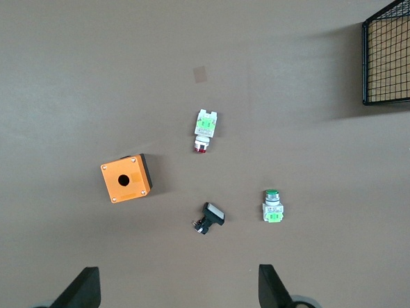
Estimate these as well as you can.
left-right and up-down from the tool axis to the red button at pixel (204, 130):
2 centimetres to the right / 11 centimetres up
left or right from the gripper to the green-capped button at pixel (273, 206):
right
